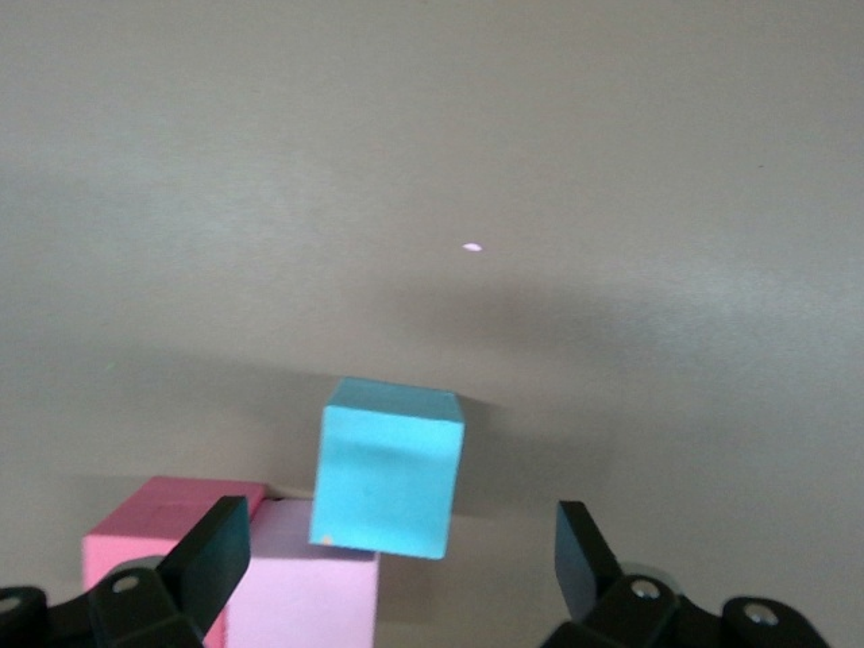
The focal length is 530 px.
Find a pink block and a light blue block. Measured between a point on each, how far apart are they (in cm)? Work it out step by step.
Pink block: pixel (145, 527), depth ≈ 23.2 cm
Light blue block: pixel (392, 438), depth ≈ 22.0 cm
Difference in the image plane ≈ 12.0 cm
Depth difference = 23.2 - 22.0 = 1.2 cm
Total distance = sqrt(difference in the image plane^2 + depth difference^2) = sqrt(12.0^2 + 1.2^2) = 12.1 cm
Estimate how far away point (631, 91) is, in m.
0.262
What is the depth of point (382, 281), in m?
0.269
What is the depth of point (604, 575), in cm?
11.5
